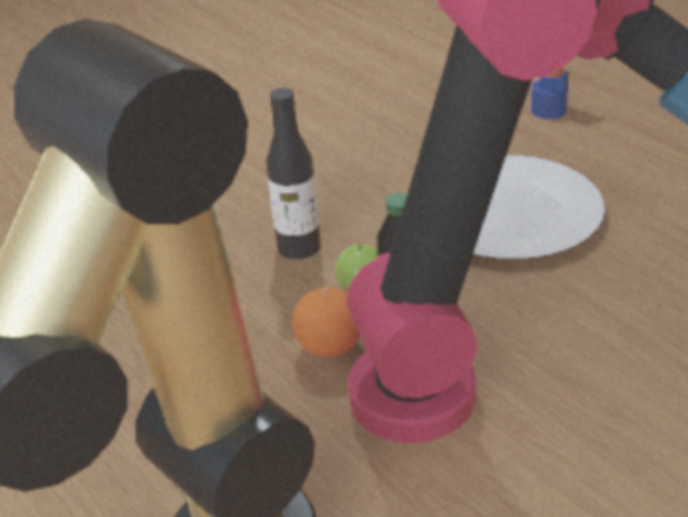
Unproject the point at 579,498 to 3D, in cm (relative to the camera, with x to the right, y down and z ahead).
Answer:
(23.7, 24.1, 101.3)

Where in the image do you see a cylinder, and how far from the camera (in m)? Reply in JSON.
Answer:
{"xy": [547, 102], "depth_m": 1.636}

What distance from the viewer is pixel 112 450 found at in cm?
112.0

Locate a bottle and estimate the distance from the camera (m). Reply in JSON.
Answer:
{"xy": [291, 181], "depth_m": 1.310}

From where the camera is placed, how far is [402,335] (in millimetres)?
1009

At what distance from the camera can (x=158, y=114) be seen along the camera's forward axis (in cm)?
64.7

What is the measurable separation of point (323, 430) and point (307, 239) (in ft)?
1.071

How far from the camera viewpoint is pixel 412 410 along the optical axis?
3.554 ft

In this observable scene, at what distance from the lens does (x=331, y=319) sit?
116.8cm

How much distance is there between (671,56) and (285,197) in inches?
20.58

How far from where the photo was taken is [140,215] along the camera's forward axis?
2.198 feet

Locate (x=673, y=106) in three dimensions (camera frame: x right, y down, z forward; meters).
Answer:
(0.345, -0.160, 1.049)

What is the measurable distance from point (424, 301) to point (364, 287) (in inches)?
3.30

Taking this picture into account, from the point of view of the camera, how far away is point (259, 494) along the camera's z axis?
0.875m

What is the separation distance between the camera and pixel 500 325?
1240 millimetres
